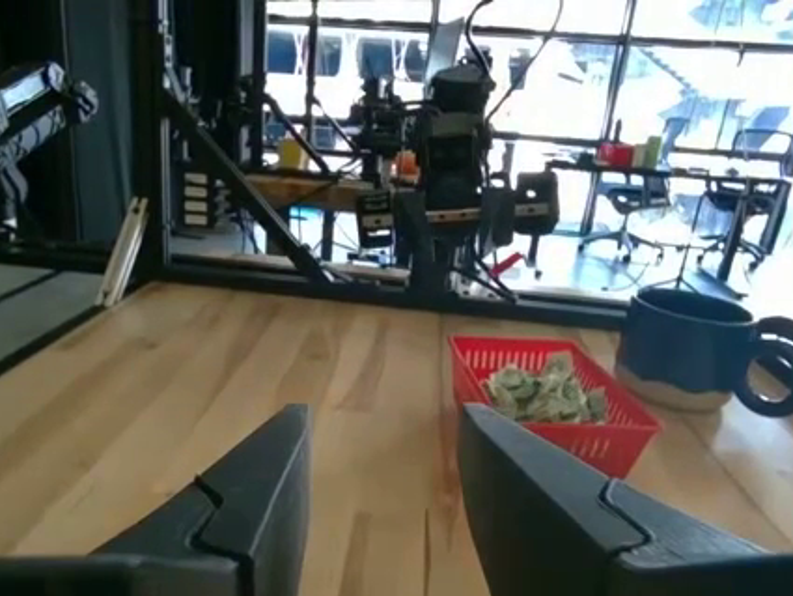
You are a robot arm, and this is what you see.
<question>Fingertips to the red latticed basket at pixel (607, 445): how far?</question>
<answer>About 321mm</answer>
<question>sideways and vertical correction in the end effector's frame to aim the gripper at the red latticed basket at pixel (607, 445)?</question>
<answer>158mm right and 145mm down</answer>
